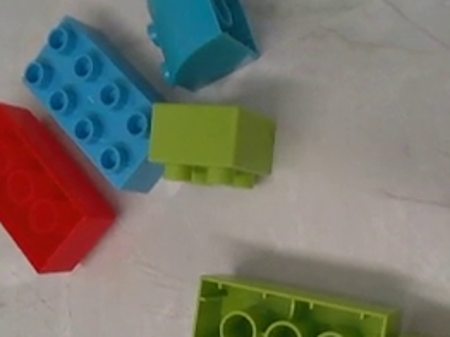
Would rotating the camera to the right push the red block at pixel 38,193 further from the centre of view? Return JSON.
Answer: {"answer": "yes"}
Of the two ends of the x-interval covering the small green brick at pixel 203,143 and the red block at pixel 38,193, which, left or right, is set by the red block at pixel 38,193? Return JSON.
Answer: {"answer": "left"}
